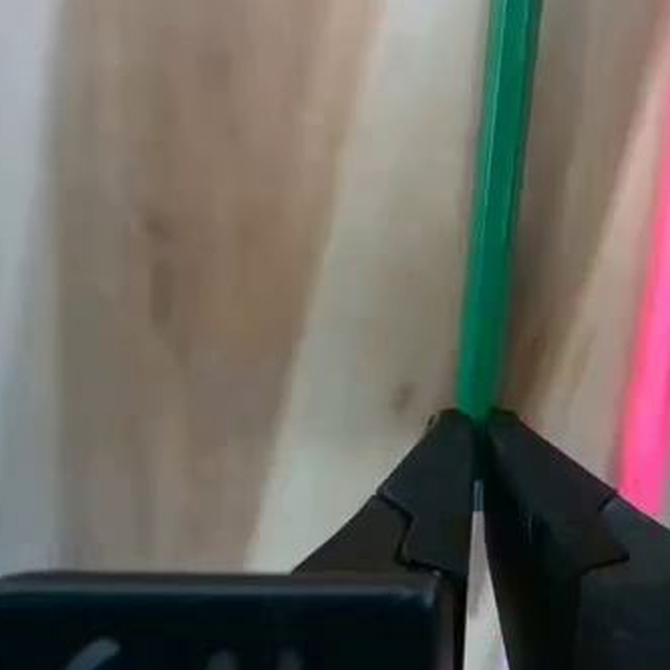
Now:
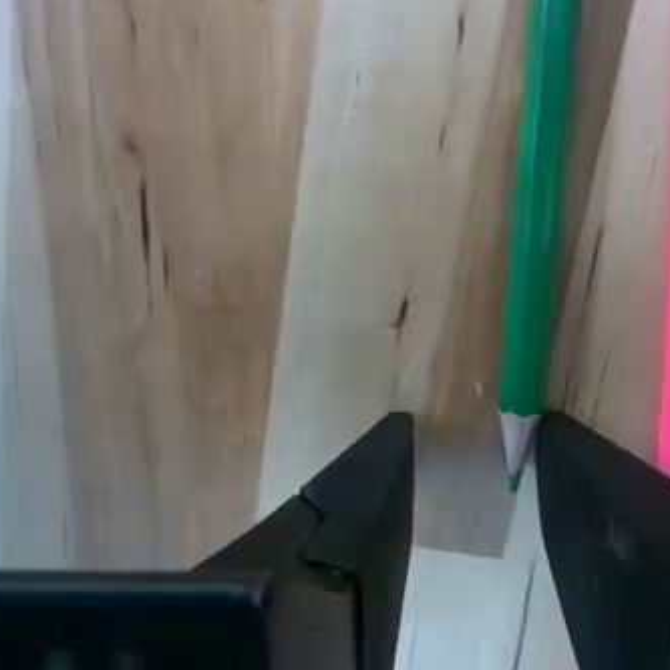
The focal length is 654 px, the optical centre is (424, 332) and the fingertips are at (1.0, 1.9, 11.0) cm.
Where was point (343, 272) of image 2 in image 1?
[351, 355]
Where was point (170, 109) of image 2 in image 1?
[198, 197]
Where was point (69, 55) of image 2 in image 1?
[101, 141]
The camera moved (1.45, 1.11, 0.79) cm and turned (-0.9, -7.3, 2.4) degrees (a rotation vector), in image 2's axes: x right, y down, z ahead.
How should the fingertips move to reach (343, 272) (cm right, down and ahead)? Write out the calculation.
Match in image 1: (351, 355)
Lens distortion: small
Corrected for the turn = (351, 355) rotated by (0.9, 7.3, -2.4) degrees = (435, 346)
Shift in x = 435 - 343 = 92 px
Pixels from centre = 435 - 424 = 11 px
Depth = (focal length · move right - pixels from centre · move ahead) / shift = (654 · 1.45 - 11 · 0.79) / 92 = (948.3 - 8.69) / 92 = 939.61 / 92 = 10.2 cm
Right of the camera = (x - centre x) · depth / focal length = (343 - 424) · 10.2 / 654 = -1.3 cm
Down from the camera = (y - centre y) · depth / focal length = (272 - 332) · 10.2 / 654 = -0.9 cm
From the fingertips = (right, down, depth) - fingertips = (-1.3, -0.9, 10.2) - (1.0, 1.9, 11.0) = (-2.3, -2.8, -0.8) cm
Between the fingers? no
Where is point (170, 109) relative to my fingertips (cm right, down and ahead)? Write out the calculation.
Match in image 1: (198, 197)
Lens distortion: small
Corrected for the turn = (198, 197) rotated by (0.9, 7.3, -2.4) degrees = (282, 199)
Shift in x = 282 - 170 = 112 px
Pixels from centre = 282 - 424 = -142 px
Depth = (focal length · move right - pixels from centre · move ahead) / shift = (654 · 1.45 - (-142) · 0.79) / 112 = (948.3 - (-112.18)) / 112 = 1060.48 / 112 = 9.5 cm
Right of the camera = (x - centre x) · depth / focal length = (170 - 424) · 9.5 / 654 = -3.7 cm
Down from the camera = (y - centre y) · depth / focal length = (109 - 332) · 9.5 / 654 = -3.2 cm
From the fingertips = (right, down, depth) - fingertips = (-3.7, -3.2, 9.5) - (1.0, 1.9, 11.0) = (-4.7, -5.1, -1.5) cm
Between the fingers? no
